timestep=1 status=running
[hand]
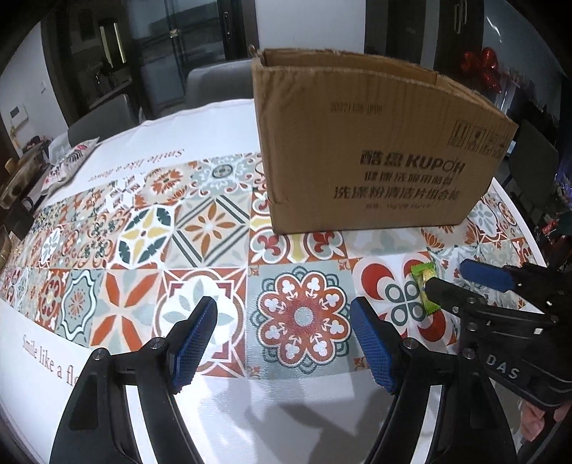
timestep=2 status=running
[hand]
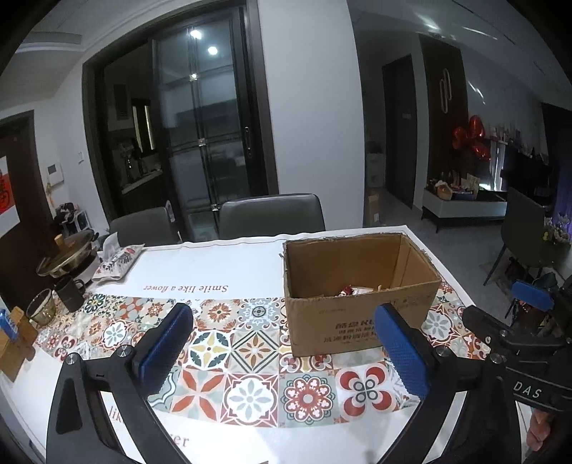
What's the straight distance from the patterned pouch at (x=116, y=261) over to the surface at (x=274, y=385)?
I get 63.2 centimetres.

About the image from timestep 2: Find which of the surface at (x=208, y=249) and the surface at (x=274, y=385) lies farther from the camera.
It would be the surface at (x=208, y=249).

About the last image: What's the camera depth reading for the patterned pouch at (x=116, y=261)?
57.8 centimetres.

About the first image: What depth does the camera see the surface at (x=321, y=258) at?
19.7 centimetres from the camera.

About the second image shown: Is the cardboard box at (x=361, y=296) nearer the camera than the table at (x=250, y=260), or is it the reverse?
Pretty sure it's the cardboard box.

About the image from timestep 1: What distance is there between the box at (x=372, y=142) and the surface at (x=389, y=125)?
Approximately 1.7 centimetres.

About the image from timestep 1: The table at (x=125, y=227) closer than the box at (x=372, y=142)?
no

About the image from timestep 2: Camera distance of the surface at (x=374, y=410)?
I'd say 23.7 centimetres.

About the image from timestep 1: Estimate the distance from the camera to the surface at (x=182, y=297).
That's 18.0 centimetres.

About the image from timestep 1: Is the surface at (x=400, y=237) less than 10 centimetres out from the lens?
no

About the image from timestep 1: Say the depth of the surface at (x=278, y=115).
The surface at (x=278, y=115) sits about 11.1 centimetres away.

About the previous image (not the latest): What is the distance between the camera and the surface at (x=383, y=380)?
About 6.7 centimetres.

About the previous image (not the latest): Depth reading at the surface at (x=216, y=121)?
Around 39.6 centimetres.

